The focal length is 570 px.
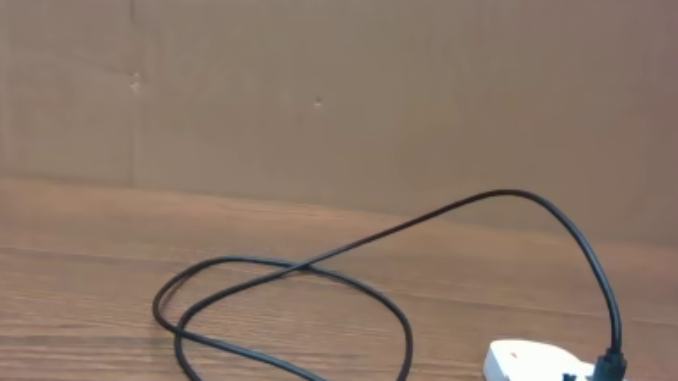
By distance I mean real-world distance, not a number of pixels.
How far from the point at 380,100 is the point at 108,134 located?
11.47 inches

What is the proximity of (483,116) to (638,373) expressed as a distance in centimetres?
28.2

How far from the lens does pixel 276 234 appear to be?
552 millimetres

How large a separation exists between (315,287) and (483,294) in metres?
0.15

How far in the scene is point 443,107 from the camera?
0.60m

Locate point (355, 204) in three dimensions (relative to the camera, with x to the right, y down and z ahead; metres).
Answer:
(0.017, 0.016, 0.635)

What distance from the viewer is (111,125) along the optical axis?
59.3 cm

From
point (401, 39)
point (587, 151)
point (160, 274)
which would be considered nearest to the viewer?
point (160, 274)

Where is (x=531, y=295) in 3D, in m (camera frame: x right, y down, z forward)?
(0.165, 0.092, 0.509)

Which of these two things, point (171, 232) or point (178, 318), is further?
point (171, 232)

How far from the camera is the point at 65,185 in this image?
0.60 meters

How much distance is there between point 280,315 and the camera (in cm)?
43.0

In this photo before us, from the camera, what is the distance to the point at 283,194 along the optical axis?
0.63 metres

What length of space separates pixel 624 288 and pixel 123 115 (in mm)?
520

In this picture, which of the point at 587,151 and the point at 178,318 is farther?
the point at 587,151

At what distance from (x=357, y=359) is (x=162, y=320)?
0.462 feet

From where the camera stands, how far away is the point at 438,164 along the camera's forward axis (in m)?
0.62

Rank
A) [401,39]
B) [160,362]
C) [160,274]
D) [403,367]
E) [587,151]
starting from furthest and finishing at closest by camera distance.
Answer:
1. [587,151]
2. [401,39]
3. [160,274]
4. [403,367]
5. [160,362]

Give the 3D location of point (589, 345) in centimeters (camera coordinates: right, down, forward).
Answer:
(19.0, 11.9, 45.2)

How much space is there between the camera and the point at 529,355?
38.4cm

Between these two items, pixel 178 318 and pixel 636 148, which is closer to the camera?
pixel 178 318

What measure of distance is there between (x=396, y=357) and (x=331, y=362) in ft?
0.16

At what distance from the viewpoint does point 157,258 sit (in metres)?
0.48
